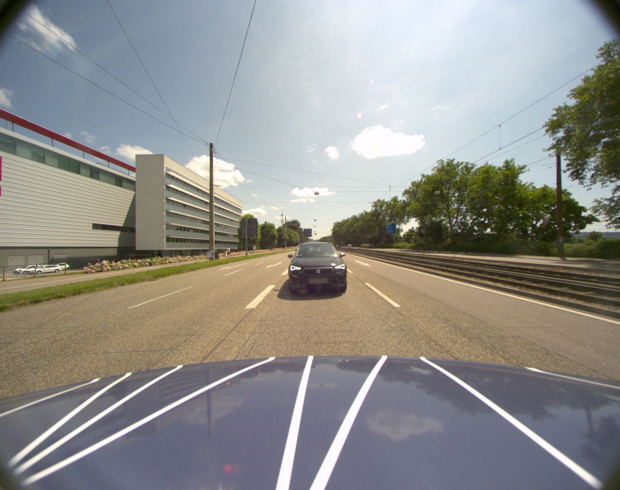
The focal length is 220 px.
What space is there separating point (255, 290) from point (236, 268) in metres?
8.86

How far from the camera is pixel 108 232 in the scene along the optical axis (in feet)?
192

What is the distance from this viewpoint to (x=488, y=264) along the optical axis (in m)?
15.6

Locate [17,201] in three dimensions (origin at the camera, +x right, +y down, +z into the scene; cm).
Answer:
(-5523, -871, 4100)

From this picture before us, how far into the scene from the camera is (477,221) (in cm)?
3735

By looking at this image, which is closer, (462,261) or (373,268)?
(373,268)

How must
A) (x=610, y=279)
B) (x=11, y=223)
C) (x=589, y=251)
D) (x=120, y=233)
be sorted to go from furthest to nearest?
(x=120, y=233) → (x=11, y=223) → (x=589, y=251) → (x=610, y=279)

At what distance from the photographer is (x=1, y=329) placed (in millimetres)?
4884

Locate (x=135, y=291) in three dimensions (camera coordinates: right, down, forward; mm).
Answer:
(-7167, 1780, 8879)

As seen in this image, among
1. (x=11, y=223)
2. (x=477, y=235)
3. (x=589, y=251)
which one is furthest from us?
(x=11, y=223)

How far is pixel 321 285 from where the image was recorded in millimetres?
6015

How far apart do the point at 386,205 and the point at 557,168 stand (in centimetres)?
5123

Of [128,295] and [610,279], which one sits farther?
[610,279]

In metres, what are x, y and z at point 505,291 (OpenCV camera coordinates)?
(6.43, 1.47, 7.22)

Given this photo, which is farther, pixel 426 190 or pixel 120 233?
pixel 120 233

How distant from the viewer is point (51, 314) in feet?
19.6

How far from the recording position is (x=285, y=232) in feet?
228

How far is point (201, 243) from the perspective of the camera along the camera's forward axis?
73568 millimetres

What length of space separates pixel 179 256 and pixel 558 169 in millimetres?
40435

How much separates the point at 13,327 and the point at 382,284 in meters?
10.4

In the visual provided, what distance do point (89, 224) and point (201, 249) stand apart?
27716mm

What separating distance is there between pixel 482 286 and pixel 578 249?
22.9 metres

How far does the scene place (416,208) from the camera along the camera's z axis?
39.7 m
